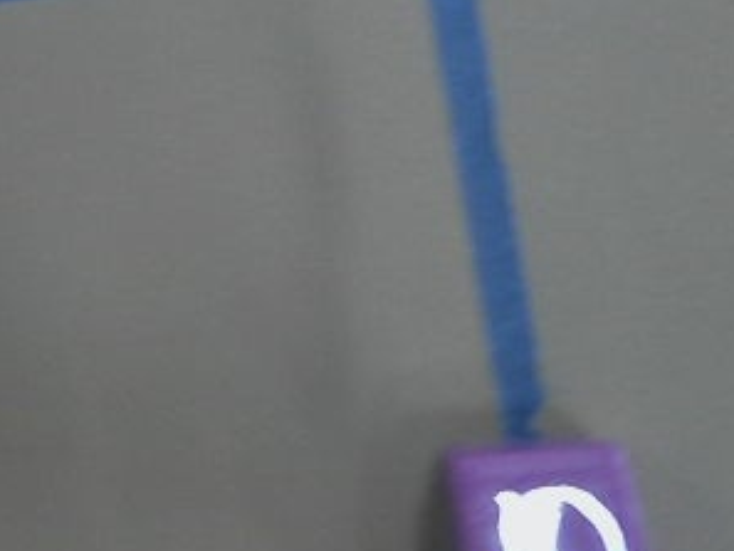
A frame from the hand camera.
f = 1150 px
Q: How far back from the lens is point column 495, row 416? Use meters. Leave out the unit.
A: 0.229
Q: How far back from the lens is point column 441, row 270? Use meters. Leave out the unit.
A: 0.229
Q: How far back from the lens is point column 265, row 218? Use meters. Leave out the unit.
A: 0.228
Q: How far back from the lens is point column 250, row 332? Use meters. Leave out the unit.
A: 0.227
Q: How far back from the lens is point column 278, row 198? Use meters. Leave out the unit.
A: 0.228
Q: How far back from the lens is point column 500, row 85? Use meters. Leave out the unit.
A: 0.232
